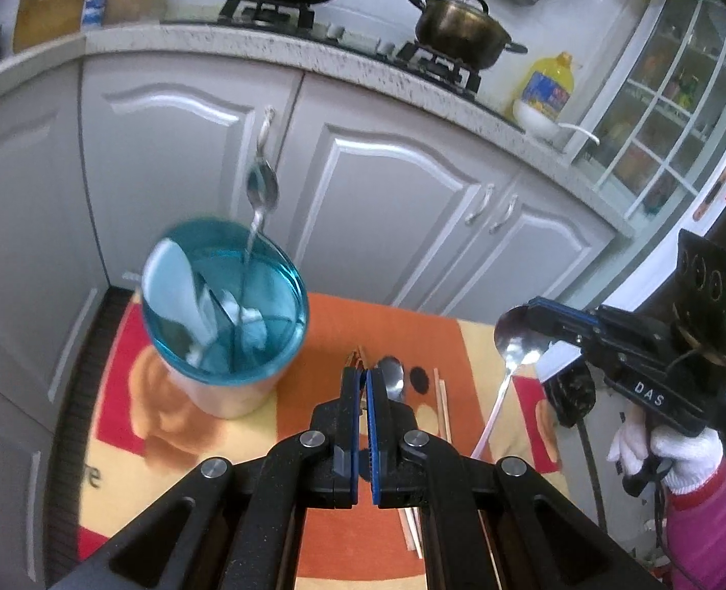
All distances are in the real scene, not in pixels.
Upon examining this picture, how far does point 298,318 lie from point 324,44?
469 mm

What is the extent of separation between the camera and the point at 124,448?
0.635 feet

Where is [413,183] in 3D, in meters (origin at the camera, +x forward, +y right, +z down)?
(0.574, 0.097, -0.213)

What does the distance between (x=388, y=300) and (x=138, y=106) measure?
745 mm

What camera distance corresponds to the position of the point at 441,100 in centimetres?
42.5

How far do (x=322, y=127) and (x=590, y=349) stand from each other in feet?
1.633

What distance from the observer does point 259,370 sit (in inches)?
7.25

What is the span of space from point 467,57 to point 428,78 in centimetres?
20.5

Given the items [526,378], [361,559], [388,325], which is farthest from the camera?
[526,378]

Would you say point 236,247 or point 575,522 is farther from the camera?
point 236,247

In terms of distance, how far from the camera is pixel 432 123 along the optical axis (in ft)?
1.560

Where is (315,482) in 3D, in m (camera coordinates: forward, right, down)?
(0.068, -0.012, 0.047)

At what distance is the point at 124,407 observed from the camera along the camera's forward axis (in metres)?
0.216

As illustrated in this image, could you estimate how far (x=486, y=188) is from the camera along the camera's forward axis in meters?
0.579

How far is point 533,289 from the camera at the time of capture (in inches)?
33.29

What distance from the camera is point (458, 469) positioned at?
0.066m

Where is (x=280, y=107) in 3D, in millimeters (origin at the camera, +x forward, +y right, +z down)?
(438, -134, -308)

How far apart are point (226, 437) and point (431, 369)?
253 millimetres

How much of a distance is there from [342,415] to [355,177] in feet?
1.750

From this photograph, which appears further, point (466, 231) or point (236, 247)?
point (466, 231)

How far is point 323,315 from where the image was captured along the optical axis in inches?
14.84

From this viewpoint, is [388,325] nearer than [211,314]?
No

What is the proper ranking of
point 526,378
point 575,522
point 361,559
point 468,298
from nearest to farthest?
point 575,522
point 361,559
point 526,378
point 468,298
